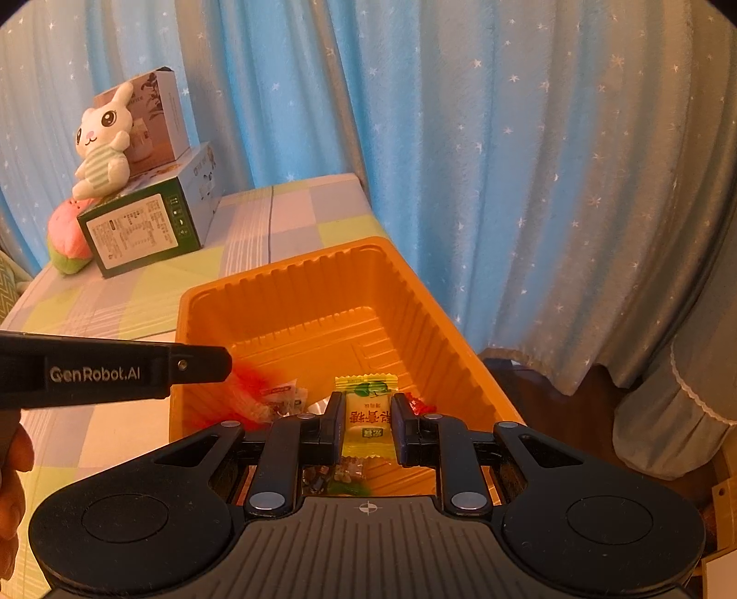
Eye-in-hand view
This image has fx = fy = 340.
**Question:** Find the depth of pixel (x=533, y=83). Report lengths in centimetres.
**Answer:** approx. 54.0 centimetres

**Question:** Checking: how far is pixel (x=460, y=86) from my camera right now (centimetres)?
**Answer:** approx. 55.3 centimetres

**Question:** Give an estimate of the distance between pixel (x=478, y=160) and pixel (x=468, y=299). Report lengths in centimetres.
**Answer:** approx. 40.6 centimetres

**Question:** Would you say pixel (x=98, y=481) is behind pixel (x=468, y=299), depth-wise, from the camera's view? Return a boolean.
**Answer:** false

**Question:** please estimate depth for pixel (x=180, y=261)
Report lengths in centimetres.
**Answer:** approx. 47.8 centimetres

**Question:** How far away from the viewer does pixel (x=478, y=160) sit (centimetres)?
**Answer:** approx. 65.0 centimetres

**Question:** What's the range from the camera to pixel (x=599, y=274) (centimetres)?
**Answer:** approx. 79.6 centimetres

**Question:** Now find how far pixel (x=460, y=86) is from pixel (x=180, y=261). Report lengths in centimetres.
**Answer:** approx. 60.6 centimetres

